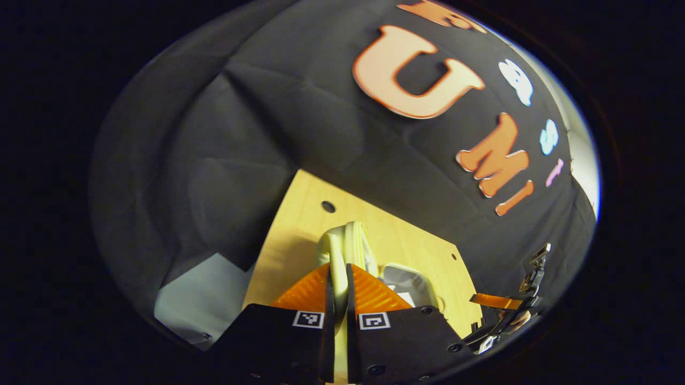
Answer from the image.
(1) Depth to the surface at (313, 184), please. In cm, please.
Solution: 67.4cm.
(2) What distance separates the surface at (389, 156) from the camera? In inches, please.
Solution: 21.7in.
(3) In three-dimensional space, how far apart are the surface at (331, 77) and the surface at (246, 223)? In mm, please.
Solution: 732mm.
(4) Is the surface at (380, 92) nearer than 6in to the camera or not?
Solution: Nope.
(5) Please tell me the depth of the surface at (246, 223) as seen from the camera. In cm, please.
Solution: 69.2cm.
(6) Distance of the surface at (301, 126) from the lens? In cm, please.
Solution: 48.7cm.
